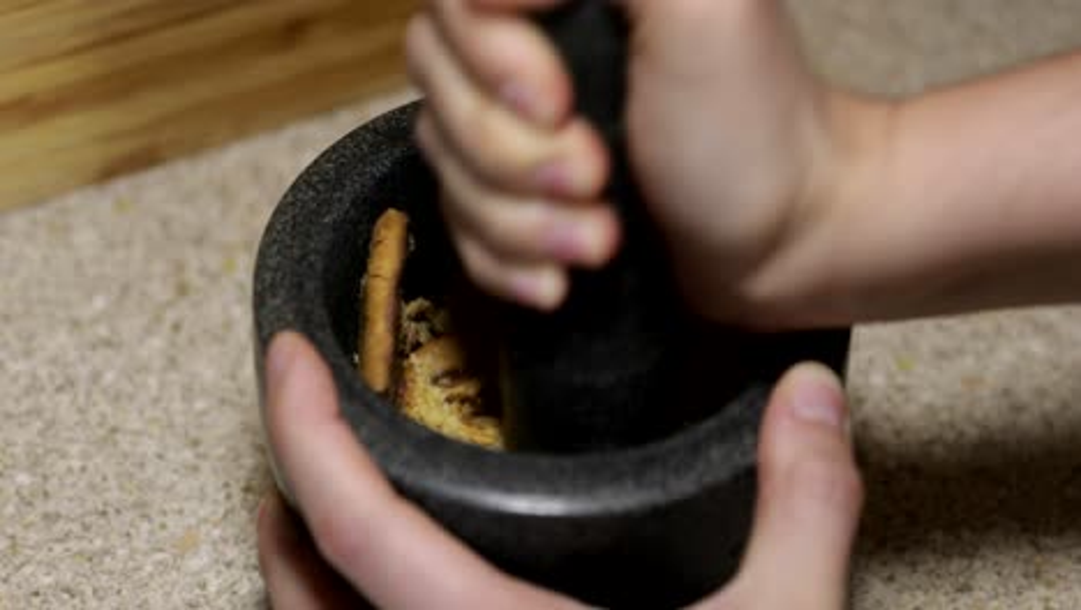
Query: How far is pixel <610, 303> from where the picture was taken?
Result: The camera is 60.2 cm from pixel <610, 303>.
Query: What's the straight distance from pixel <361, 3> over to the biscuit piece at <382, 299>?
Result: Around 22.6 cm, point to point.
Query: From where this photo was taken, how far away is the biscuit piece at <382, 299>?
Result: It's 65.6 cm away.
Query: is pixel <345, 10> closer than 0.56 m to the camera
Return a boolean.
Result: false
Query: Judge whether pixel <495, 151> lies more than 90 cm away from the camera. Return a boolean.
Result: false
